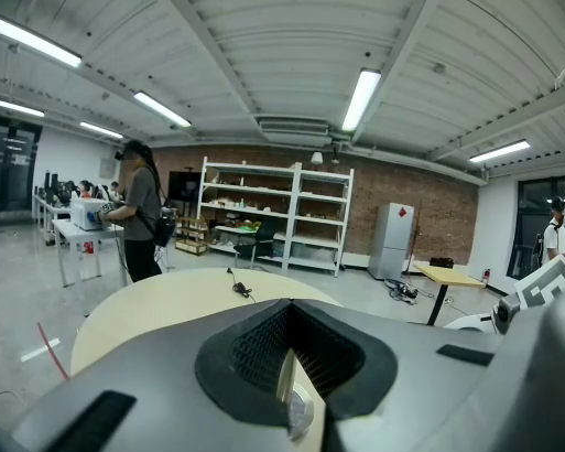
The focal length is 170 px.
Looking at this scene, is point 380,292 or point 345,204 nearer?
point 380,292

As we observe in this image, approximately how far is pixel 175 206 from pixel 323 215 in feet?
11.809

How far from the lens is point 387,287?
257.5 cm

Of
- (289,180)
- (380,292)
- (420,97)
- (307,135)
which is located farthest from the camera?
(289,180)

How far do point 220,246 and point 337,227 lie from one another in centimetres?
244.5

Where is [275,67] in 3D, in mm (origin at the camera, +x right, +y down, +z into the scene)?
(-97, -1931, 1553)

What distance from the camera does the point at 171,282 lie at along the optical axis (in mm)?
677

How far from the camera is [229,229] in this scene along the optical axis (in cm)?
317.5

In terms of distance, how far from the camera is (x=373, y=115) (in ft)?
7.157

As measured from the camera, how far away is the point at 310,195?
2916mm

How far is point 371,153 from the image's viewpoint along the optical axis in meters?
2.953

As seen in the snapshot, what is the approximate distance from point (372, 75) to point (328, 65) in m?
0.633

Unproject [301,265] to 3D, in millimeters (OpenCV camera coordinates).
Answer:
(370, 783, 3263)

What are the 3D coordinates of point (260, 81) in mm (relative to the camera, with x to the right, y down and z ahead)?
(-319, -1991, 1830)

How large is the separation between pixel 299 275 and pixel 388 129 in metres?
3.137

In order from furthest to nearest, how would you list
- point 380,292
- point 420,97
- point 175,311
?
point 380,292 > point 420,97 > point 175,311

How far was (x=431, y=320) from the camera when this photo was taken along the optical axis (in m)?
1.275

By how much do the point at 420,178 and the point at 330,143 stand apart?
88.71 inches

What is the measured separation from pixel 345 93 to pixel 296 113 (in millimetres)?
1002

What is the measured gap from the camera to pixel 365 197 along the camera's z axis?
10.862 ft

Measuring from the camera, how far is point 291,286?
0.865 meters

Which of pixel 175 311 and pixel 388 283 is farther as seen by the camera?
pixel 388 283

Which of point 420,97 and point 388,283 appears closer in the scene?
point 420,97
